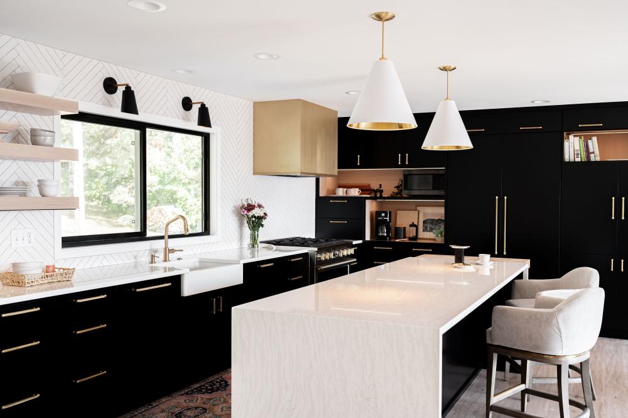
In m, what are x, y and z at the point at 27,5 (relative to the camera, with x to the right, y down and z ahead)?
(-1.52, -1.08, 2.98)

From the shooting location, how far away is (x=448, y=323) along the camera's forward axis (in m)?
2.37

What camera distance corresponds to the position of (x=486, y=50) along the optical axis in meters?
3.79

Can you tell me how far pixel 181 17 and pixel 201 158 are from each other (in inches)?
90.0

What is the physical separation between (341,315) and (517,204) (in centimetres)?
425

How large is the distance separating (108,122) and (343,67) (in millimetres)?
1854

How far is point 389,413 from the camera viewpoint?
2.38 m

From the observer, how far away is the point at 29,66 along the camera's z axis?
3654 millimetres

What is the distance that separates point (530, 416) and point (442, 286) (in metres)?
0.88

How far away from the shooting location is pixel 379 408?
2398mm

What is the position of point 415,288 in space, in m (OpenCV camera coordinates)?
(0.59, 0.46, 3.23)

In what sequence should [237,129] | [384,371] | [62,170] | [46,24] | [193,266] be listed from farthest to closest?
[237,129], [193,266], [62,170], [46,24], [384,371]

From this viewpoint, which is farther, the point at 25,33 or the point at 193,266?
the point at 193,266

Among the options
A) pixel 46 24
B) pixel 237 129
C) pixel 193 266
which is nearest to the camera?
pixel 46 24

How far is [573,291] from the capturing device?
3.55 metres

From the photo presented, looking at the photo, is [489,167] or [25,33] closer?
[25,33]

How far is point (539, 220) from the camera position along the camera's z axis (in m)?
6.06

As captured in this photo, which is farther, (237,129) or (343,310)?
(237,129)

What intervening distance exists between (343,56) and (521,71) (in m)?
1.49

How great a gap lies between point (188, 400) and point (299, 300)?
1628 mm

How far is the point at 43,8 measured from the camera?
303cm

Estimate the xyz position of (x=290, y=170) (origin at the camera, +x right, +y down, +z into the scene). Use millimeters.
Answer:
(-244, -396, 5789)

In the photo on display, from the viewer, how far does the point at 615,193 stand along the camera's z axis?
5.75 metres
